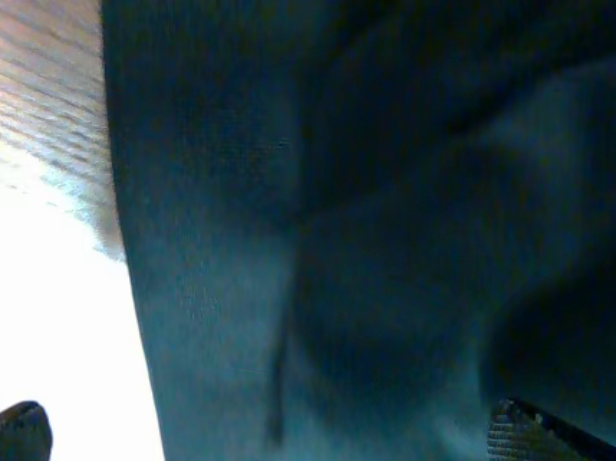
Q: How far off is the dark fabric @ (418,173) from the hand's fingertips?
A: 7.6 cm
